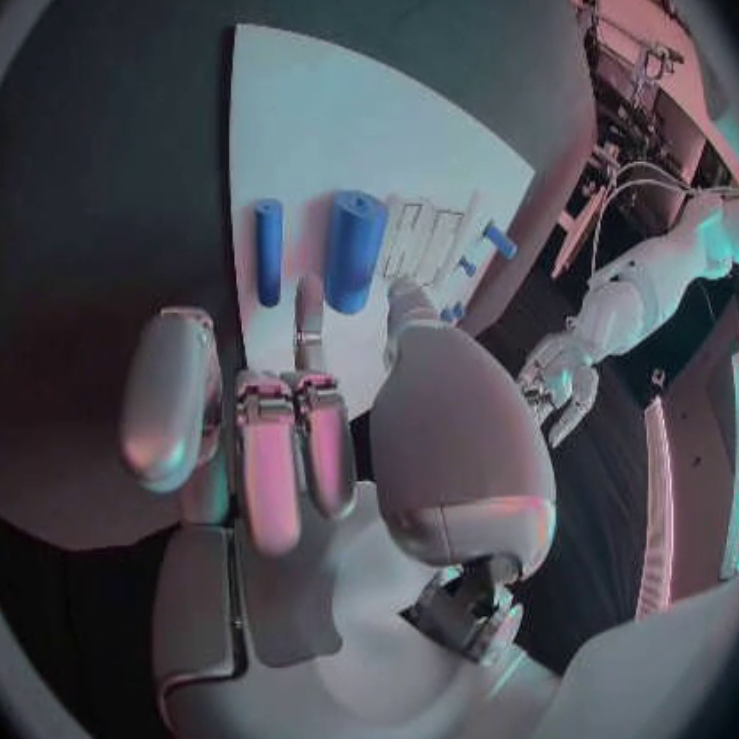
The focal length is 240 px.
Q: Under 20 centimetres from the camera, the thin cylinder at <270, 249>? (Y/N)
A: Y.
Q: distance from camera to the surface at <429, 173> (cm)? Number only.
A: 15.9
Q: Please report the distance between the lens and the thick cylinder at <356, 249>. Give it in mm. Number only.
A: 126
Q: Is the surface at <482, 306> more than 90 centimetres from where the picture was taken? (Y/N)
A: N.
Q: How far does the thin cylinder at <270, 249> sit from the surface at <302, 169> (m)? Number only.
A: 0.040
